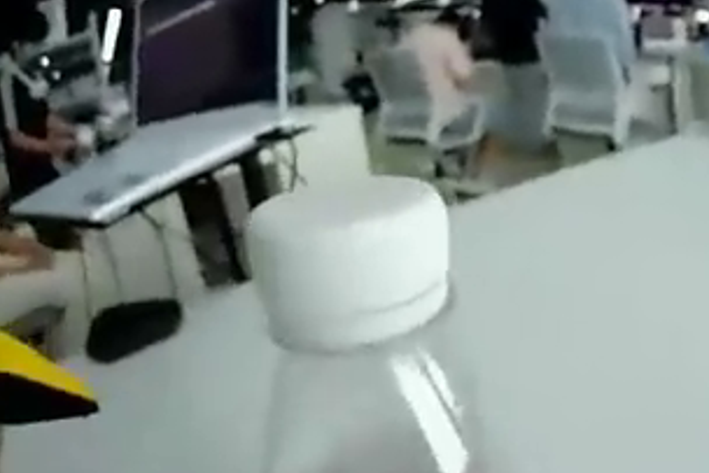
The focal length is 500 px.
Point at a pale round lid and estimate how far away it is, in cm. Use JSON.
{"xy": [348, 259], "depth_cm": 7.0}
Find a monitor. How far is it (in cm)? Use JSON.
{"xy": [208, 26], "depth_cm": 52.1}
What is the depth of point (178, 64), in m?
0.568
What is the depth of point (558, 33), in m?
2.011
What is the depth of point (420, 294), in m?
0.076
